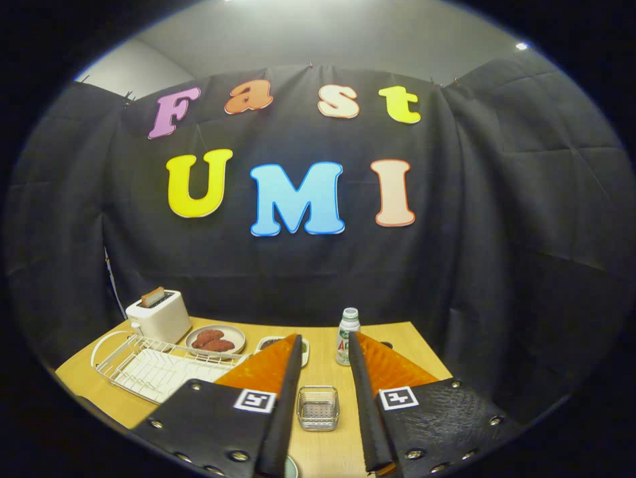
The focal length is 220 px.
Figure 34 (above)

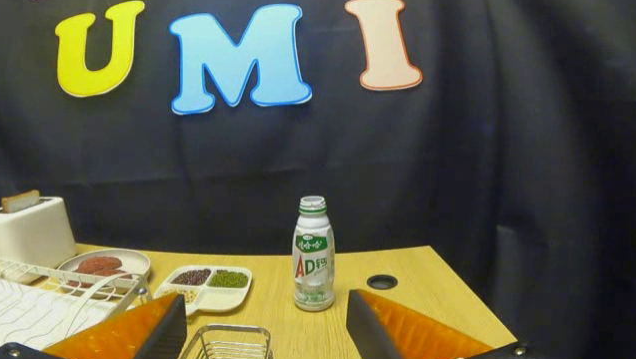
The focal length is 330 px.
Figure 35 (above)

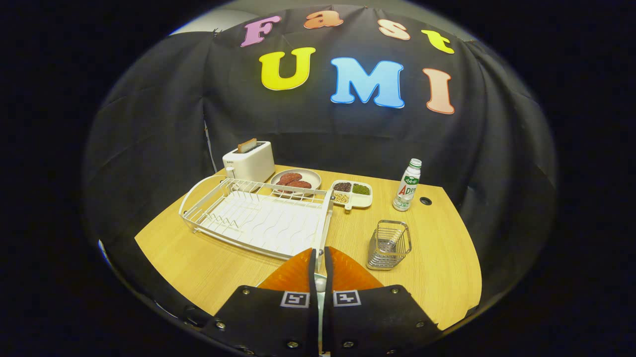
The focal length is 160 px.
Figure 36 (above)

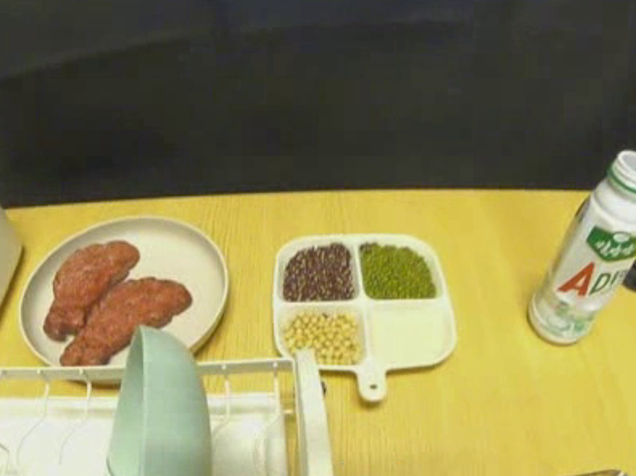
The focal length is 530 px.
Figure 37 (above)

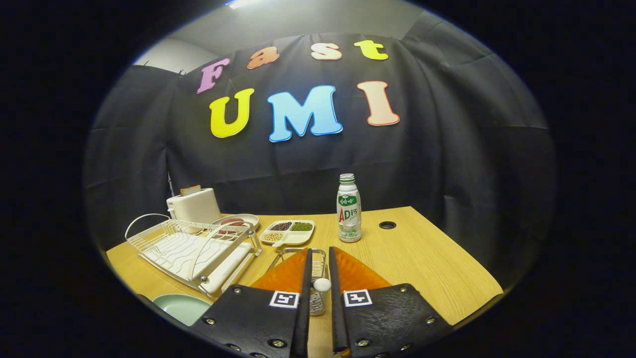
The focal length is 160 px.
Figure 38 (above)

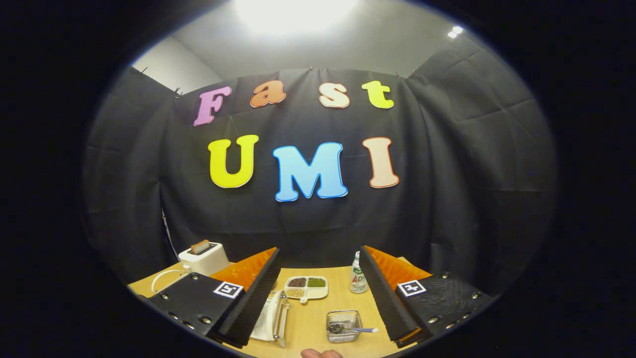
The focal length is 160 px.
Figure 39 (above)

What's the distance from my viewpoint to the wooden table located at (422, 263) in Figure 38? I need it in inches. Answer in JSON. {"answer_in": 9.8}
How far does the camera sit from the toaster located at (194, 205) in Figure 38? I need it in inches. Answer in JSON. {"answer_in": 18.3}
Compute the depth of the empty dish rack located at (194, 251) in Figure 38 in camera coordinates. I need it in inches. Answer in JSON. {"answer_in": 11.8}
